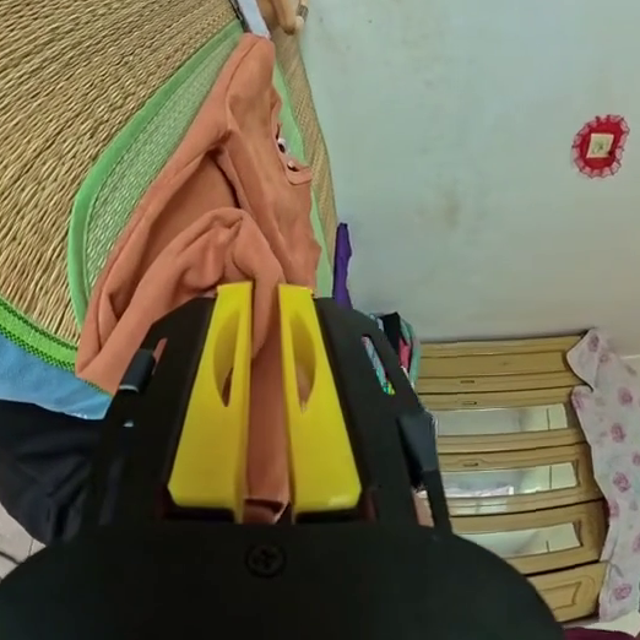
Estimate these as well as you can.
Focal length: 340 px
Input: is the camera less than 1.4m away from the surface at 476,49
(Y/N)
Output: Y.
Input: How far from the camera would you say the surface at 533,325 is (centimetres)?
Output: 237.9cm.
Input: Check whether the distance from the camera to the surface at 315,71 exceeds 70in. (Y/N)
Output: N.
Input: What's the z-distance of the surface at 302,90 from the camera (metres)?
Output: 0.968m.
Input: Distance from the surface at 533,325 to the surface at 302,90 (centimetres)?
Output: 232.7cm.
